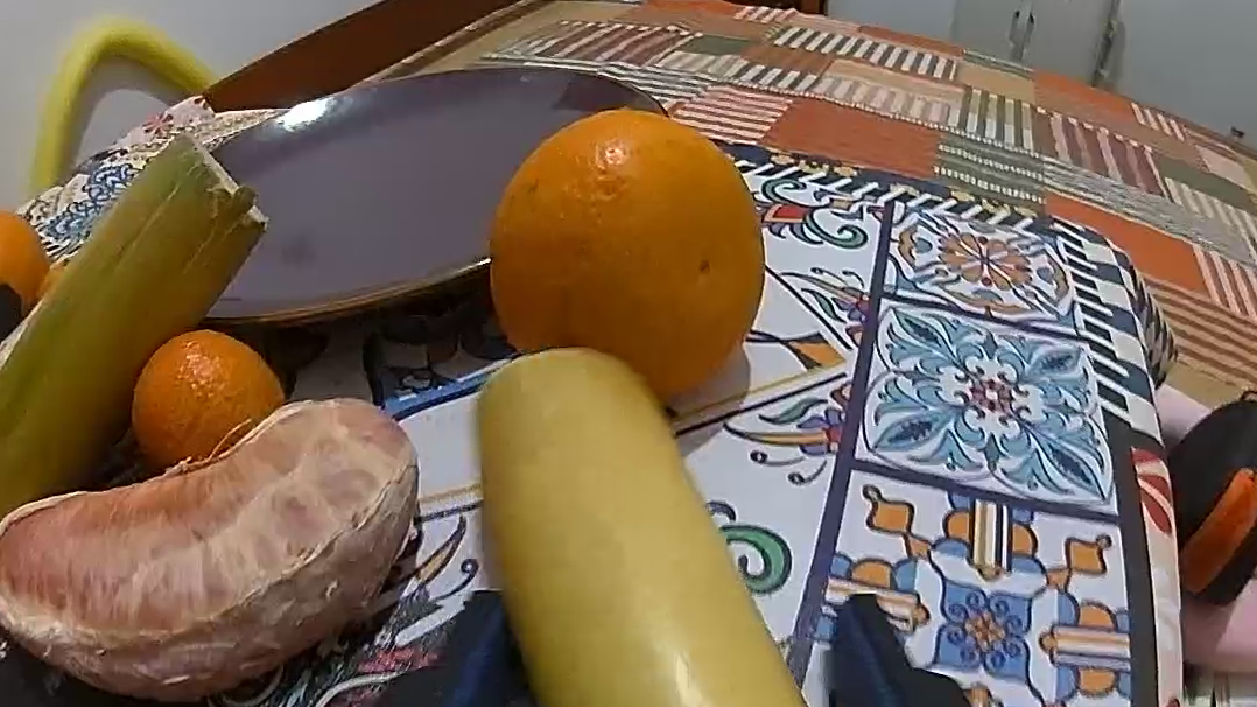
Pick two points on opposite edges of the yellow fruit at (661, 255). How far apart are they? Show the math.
Physical size ≈ 5.7 cm
Edge pixels: (499, 202), (761, 288)
Size in pixels = sqrt((761 - 499)^2 + (288 - 202)^2) = 276 px
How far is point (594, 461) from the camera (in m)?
0.112
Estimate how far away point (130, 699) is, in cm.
10.4
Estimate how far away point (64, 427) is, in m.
0.114
